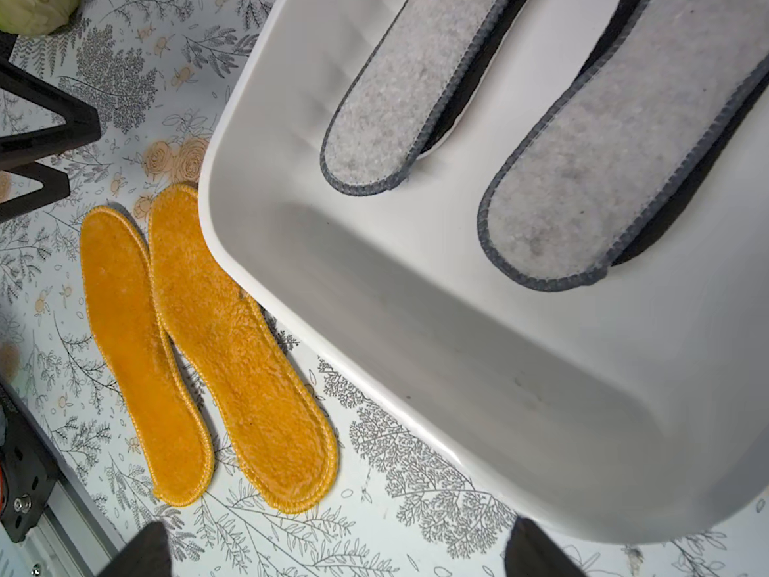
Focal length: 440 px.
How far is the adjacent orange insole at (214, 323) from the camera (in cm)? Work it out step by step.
Actual size: about 23.2 cm
Endpoints: (150, 211), (317, 501)
Size in pixels = sqrt((317 - 150)^2 + (501 - 211)^2) = 335 px
Distance = focal length * actual size / size in pixels = 440 * 23.2 / 335 = 30.5 cm
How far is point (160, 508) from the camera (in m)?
0.307
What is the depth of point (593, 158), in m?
0.189
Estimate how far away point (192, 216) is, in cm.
32.2
